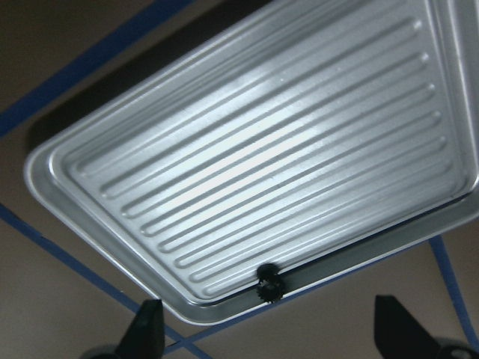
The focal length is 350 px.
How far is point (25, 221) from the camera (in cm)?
23.1
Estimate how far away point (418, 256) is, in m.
0.286
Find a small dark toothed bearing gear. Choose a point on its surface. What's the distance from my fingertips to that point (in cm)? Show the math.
Where the fingertips would meet: pixel (266, 304), depth ~ 16.0 cm
Small dark toothed bearing gear: pixel (270, 288), depth ~ 26.7 cm
Forward = object depth - fingertip depth = 26.7 - 16.0 = 10.7 cm
Right of the fingertips ~ 1.1 cm
Down from the fingertips ~ 2.6 cm
Straight-line distance = sqrt(forward**2 + right**2 + down**2) = sqrt(10.7**2 + 1.1**2 + 2.6**2) = 11.1 cm
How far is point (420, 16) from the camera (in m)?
0.178
